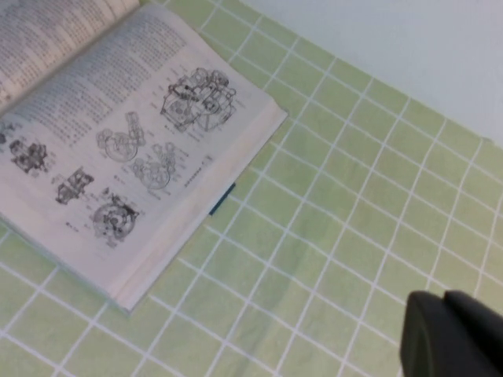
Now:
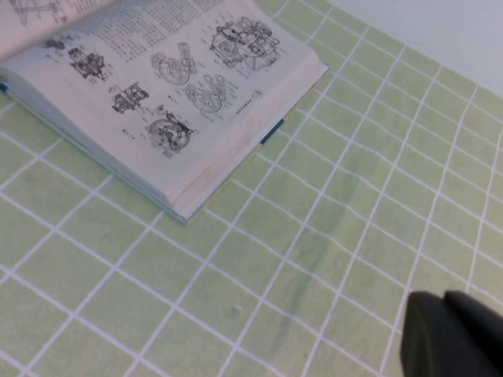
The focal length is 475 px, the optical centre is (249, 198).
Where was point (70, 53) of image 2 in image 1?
[11, 146]
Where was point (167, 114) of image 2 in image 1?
[113, 197]
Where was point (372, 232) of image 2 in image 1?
[316, 303]
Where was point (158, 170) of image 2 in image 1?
[101, 263]
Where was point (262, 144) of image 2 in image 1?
[211, 215]
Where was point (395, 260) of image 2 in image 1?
[336, 332]
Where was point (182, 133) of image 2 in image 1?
[128, 217]
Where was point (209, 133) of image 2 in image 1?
[155, 212]
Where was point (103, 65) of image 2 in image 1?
[45, 155]
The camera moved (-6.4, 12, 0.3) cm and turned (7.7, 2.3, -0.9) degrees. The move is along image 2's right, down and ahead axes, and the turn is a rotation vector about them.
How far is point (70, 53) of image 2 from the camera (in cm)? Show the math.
In image 1: (11, 146)
Lens distortion: small
Corrected for the turn = (11, 146) rotated by (-7.7, -2.3, 0.9) degrees = (-11, 206)
Shift in y = 206 − 53 = 153 px
Pixels from centre = 206 − 198 = 8 px
Depth = (focal length × move down − pixels from centre × move ahead) ÷ shift = (475 × 12 − 8 × 0.3) ÷ 153 = (5700 − 2.4) ÷ 153 = 5697.6 ÷ 153 = 37.2 cm
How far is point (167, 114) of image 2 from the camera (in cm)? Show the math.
In image 1: (113, 197)
Lens distortion: small
Corrected for the turn = (113, 197) rotated by (-7.7, -2.3, 0.9) degrees = (90, 259)
Shift in y = 259 − 114 = 145 px
Pixels from centre = 259 − 198 = 61 px
Depth = (focal length × move down − pixels from centre × move ahead) ÷ shift = (475 × 12 − 61 × 0.3) ÷ 145 = (5700 − 18.3) ÷ 145 = 5681.7 ÷ 145 = 39.2 cm
